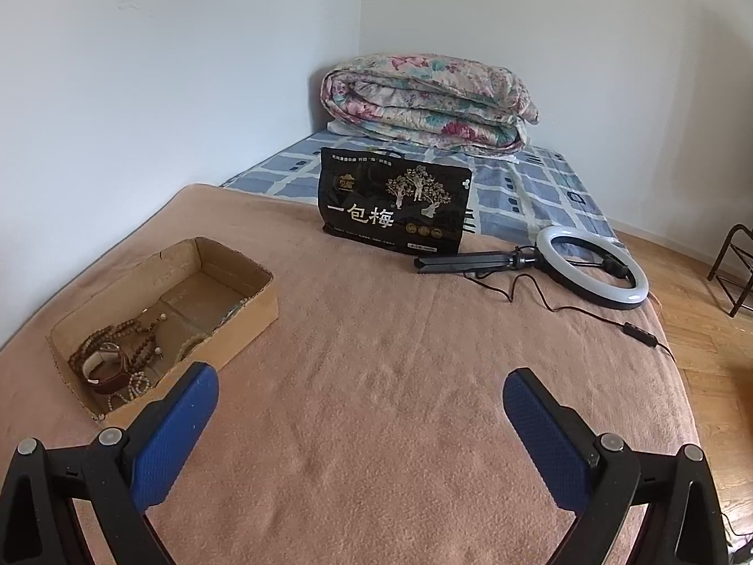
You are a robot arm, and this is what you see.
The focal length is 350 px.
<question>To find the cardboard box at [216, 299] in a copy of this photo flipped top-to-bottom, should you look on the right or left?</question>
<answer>left</answer>
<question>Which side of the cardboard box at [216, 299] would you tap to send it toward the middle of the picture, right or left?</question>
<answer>left</answer>
